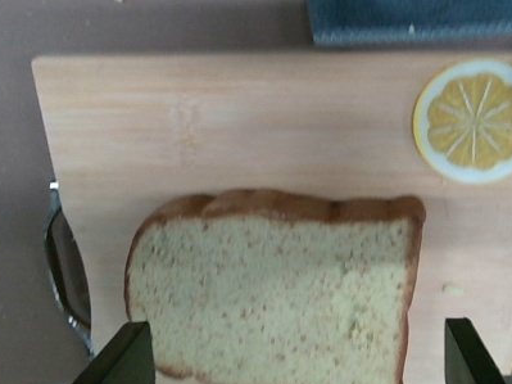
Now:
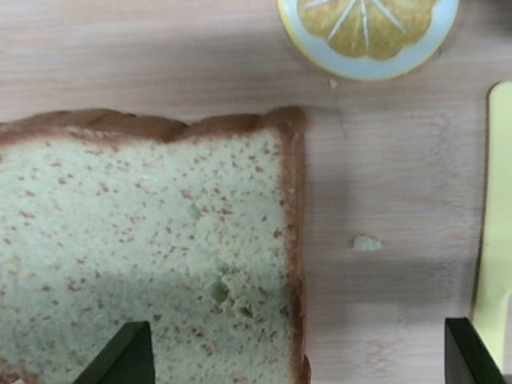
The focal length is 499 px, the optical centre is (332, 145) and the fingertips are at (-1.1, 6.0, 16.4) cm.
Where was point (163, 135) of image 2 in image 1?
[328, 217]
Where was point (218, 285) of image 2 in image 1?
[352, 319]
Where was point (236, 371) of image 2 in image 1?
[355, 377]
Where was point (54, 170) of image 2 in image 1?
[245, 237]
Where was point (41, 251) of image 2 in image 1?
[226, 290]
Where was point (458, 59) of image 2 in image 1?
out of view
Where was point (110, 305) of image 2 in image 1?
[270, 328]
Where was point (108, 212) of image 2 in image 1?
[280, 267]
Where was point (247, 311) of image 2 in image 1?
[369, 337]
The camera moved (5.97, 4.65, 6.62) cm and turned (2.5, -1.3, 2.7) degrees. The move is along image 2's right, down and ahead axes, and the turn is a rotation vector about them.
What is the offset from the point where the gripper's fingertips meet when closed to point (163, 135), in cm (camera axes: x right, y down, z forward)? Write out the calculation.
Match in image 1: (328, 217)
Lens distortion: small
Corrected for the turn = (328, 217) rotated by (-2.5, 1.3, -2.7) degrees = (343, 239)
Disparity in x = 343 - 163 = 180 px
Pixels from centre = 343 - 332 = 11 px
Depth = (focal length * move right - pixels from centre * move ahead) / disparity = (499 * 5.97 - 11 * 6.62) / 180 = (2979.03 - 72.82) / 180 = 2906.21 / 180 = 16.1 cm
Right of the camera = (x - centre x) * depth / focal length = (163 - 332) * 16.1 / 499 = -5.5 cm
Down from the camera = (y - centre y) * depth / focal length = (135 - 145) * 16.1 / 499 = -0.3 cm
From the fingertips = (right, down, depth) - fingertips = (-5.5, -0.3, 16.1) - (-1.1, 6.0, 16.4) = (-4.4, -6.3, -0.3) cm
Between the fingers? no
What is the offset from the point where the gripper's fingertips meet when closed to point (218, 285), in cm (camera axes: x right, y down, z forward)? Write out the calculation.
Match in image 1: (352, 319)
Lens distortion: small
Corrected for the turn = (352, 319) rotated by (-2.5, 1.3, -2.7) degrees = (373, 343)
Disparity in x = 373 - 218 = 155 px
Pixels from centre = 373 - 332 = 41 px
Depth = (focal length * move right - pixels from centre * move ahead) / disparity = (499 * 5.97 - 41 * 6.62) / 155 = (2979.03 - 271.42) / 155 = 2707.61 / 155 = 17.5 cm
Right of the camera = (x - centre x) * depth / focal length = (218 - 332) * 17.5 / 499 = -4.0 cm
Down from the camera = (y - centre y) * depth / focal length = (285 - 145) * 17.5 / 499 = 4.9 cm
From the fingertips = (right, down, depth) - fingertips = (-4.0, 4.9, 17.5) - (-1.1, 6.0, 16.4) = (-2.9, -1.1, 1.1) cm
Between the fingers? maybe
